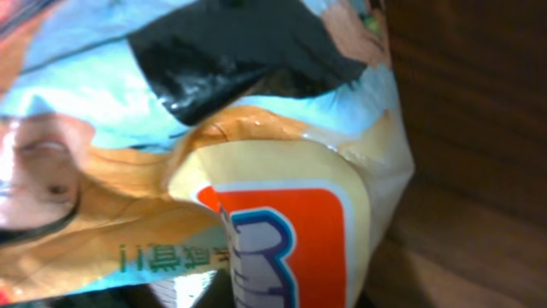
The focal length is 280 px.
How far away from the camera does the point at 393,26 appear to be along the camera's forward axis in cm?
8.9

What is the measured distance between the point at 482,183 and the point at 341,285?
0.072m

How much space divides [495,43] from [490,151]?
1.38 inches

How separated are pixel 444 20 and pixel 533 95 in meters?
0.038

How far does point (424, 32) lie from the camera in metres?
0.088

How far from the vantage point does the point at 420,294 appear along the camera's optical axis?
0.110 metres

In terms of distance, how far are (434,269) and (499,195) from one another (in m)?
0.036

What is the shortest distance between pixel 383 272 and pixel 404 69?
0.254 feet

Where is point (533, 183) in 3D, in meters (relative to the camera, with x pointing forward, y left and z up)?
(0.096, -0.091, -0.011)

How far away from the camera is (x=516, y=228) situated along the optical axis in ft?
0.328

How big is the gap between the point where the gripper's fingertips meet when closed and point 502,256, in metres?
0.087

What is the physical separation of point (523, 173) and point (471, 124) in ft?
0.084

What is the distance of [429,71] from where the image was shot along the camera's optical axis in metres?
0.091

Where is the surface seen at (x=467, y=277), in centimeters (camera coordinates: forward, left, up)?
(10.7, -7.6, -4.8)

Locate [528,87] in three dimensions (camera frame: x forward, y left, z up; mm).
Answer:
(89, -83, 21)

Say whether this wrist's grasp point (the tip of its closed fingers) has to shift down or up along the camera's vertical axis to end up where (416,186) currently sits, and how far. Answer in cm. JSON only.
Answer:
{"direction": "up", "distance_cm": 2.2}

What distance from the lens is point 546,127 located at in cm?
9.1

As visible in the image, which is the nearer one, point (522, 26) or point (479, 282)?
point (522, 26)

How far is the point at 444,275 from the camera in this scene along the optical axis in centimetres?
10.7

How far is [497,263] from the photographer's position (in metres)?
0.104

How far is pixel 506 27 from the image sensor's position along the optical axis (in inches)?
3.36

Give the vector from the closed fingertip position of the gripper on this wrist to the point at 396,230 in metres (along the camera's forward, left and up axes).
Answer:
(0.010, -0.048, 0.005)
